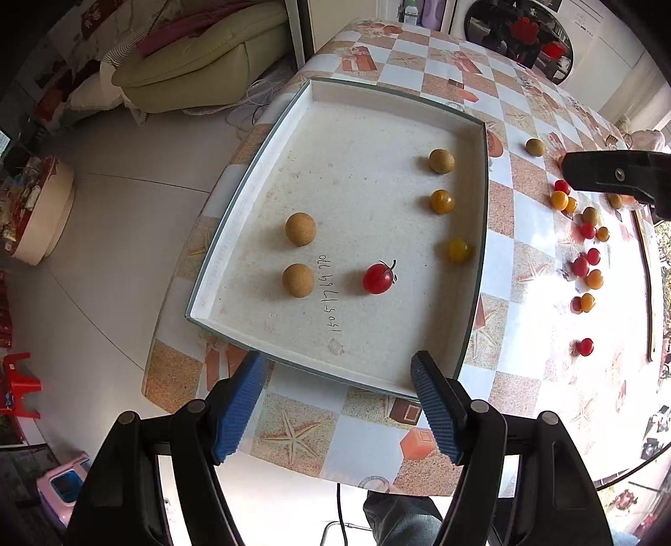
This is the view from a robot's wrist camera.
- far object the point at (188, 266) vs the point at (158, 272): point at (158, 272)
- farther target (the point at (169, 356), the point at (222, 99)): point at (222, 99)
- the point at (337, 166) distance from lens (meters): 0.24
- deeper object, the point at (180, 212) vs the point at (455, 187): point at (180, 212)
